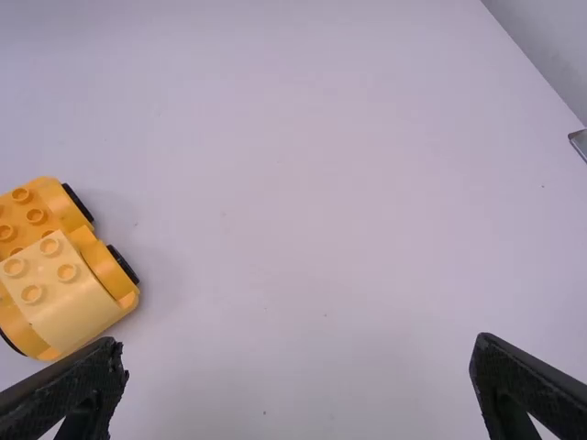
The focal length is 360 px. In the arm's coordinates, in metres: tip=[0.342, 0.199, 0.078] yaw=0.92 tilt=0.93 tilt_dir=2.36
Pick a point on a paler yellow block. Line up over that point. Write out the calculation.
Paler yellow block: at (69, 289)
Where the gripper would land: (260, 381)
Offset right in the image: about -0.094 m
Offset up in the image: about 0.036 m
Image right, in the arm's axes = (cos(yaw), sin(yaw)) = (cos(0.92), sin(0.92)) = (0.606, 0.796)
Image up, in the arm's axes = (-sin(yaw), cos(yaw)) = (-0.796, 0.606)
Move = offset right * image right + offset up * image up = -0.094 * (0.606, 0.796) + 0.036 * (-0.796, 0.606) = (-0.086, -0.053) m
New position = tip + move = (0.342, 0.199) + (-0.086, -0.053) = (0.256, 0.146) m
Length of the move = sqrt((-0.086)^2 + (-0.053)^2) = 0.101 m
Lined up before moving (within 0.02 m)? 0.101 >= 0.02, so no
